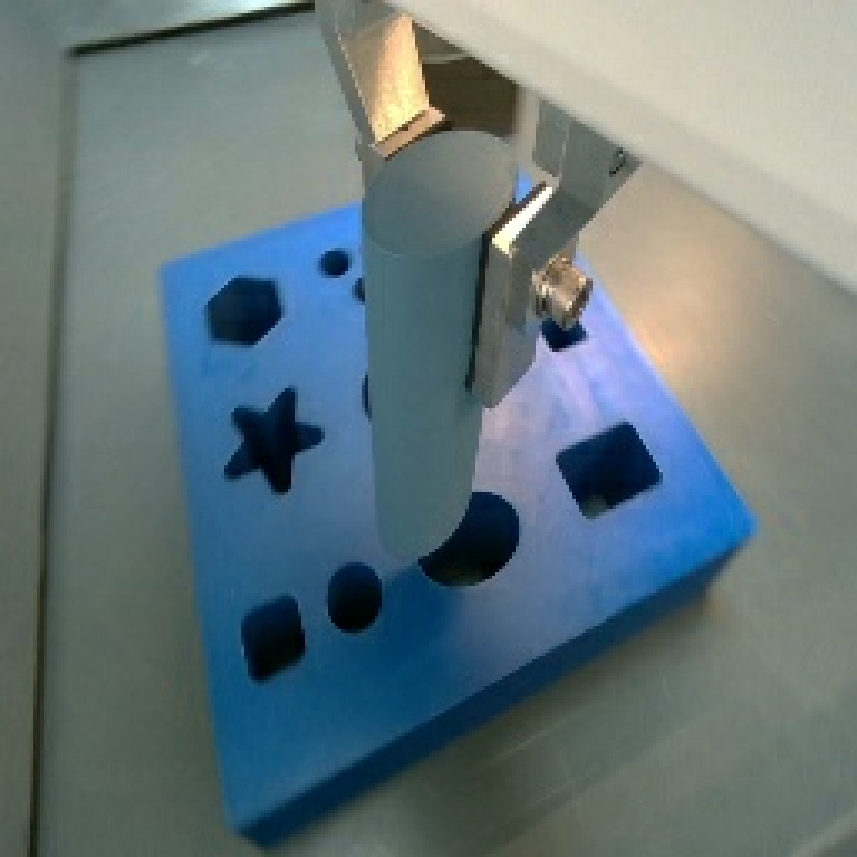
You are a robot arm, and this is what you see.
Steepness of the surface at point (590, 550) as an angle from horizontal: 0°
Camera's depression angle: 53°
